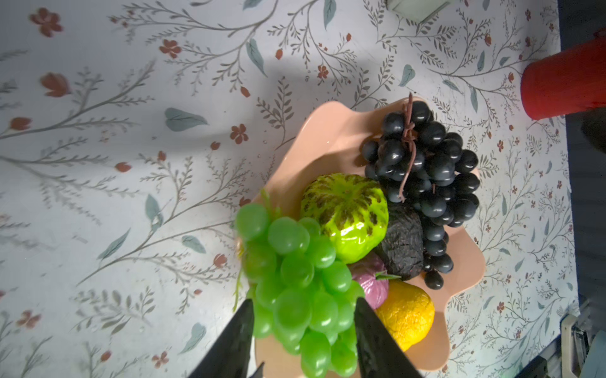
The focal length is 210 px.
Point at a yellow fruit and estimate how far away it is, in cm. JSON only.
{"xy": [407, 312], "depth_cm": 18.7}
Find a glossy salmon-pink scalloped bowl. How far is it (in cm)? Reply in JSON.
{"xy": [335, 130], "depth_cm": 18.0}
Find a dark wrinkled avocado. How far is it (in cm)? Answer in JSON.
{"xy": [398, 249], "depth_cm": 19.4}
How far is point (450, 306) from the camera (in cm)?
31.0
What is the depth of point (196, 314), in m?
0.19
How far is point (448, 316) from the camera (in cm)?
31.0
